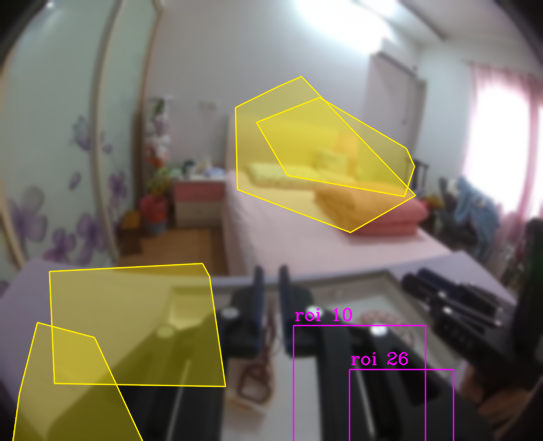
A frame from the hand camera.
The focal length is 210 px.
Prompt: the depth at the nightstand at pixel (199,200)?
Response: 1.77m.

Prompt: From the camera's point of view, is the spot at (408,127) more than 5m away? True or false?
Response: False.

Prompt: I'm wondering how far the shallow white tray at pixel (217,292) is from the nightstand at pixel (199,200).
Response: 1.66m.

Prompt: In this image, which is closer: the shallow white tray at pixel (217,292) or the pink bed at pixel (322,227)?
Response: The shallow white tray.

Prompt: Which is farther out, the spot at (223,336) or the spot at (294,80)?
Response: The spot at (294,80).

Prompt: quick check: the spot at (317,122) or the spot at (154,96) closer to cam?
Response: The spot at (154,96).

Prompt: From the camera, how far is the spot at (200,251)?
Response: 1.56m.

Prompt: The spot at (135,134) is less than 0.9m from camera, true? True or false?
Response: False.

